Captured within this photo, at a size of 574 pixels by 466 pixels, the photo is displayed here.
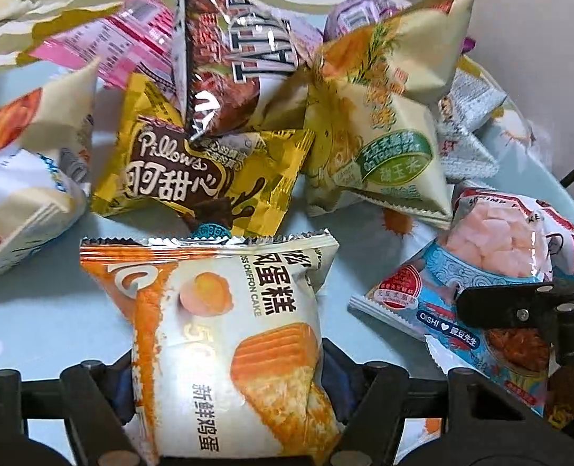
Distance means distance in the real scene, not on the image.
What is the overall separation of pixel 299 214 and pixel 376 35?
11.5cm

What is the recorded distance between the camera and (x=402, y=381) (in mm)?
91

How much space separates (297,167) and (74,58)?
158 mm

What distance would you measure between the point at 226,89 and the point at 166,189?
56 millimetres

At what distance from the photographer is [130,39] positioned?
0.213 meters

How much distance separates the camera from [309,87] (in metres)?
0.193

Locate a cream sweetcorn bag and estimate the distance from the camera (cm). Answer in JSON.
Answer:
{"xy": [377, 126], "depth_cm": 15.7}

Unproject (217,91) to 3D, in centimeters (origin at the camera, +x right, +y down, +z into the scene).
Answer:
(-3.1, -6.7, 17.5)

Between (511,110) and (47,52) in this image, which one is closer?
(47,52)

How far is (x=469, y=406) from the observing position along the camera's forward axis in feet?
0.256

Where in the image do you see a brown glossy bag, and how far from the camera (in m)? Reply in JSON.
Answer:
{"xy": [229, 57], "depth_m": 0.180}

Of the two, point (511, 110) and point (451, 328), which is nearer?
point (451, 328)

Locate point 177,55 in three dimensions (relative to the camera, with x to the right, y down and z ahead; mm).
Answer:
(-52, -90, 179)

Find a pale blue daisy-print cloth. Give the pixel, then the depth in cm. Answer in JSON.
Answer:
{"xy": [39, 331], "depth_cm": 17.3}

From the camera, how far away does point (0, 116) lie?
5.95 inches

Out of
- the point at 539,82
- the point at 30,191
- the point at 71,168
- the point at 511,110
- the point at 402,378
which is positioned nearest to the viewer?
the point at 402,378

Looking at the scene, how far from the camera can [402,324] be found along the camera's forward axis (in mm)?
185

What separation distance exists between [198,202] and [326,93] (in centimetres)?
8.1

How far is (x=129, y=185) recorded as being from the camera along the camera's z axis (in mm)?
182

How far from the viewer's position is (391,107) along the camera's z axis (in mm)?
153

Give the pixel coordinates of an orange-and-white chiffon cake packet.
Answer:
(224, 347)
